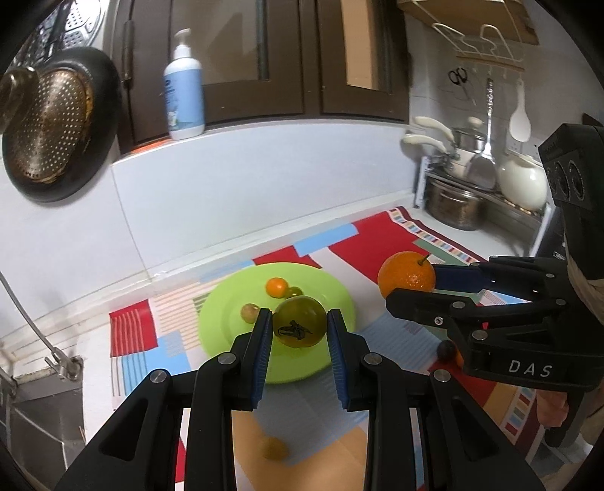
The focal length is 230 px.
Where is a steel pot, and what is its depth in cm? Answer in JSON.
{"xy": [460, 208], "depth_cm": 49.9}
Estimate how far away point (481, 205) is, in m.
0.479
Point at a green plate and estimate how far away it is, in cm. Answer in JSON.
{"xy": [221, 323], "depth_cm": 30.2}
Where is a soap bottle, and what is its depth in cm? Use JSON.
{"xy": [183, 74], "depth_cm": 22.0}
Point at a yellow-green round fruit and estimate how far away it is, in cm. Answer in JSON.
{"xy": [301, 319], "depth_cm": 11.6}
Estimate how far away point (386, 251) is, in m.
0.452
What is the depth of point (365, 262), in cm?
42.5
